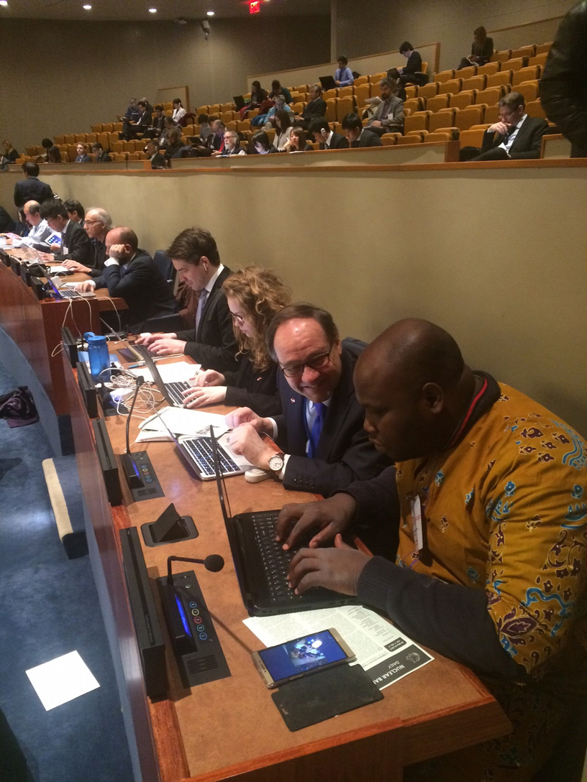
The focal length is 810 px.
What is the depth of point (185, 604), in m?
1.189
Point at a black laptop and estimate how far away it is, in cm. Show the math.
Location: (266, 560)
Opposite edges: (210, 428), (297, 609)
Apparent size = sqrt((297 - 210)^2 + (609 - 428)^2) = 201 px
Real size ≈ 31.4 cm
Depth = focal length * real size / apparent size = 810 * 31.4 / 201 = 126.5 cm
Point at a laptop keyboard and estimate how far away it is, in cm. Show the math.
Location: (273, 558)
Opposite edges: (261, 513), (285, 600)
Apparent size = sqrt((285 - 261)^2 + (600 - 513)^2) = 90 px
Real size ≈ 14.3 cm
Depth = focal length * real size / apparent size = 810 * 14.3 / 90 = 128.7 cm
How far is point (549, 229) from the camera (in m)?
1.495
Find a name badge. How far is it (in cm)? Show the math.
Location: (417, 522)
Opposite edges: (415, 497), (419, 550)
Apparent size = sqrt((419 - 415)^2 + (550 - 497)^2) = 53 px
Real size ≈ 8.4 cm
Depth = focal length * real size / apparent size = 810 * 8.4 / 53 = 128.4 cm
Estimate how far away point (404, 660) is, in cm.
108.9
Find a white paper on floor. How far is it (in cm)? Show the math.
Location: (62, 680)
Opposite edges: (33, 686), (91, 673)
Apparent size = sqrt((91 - 33)^2 + (686 - 673)^2) = 59 px
Real size ≈ 13.7 cm
Depth = focal length * real size / apparent size = 810 * 13.7 / 59 = 188.1 cm
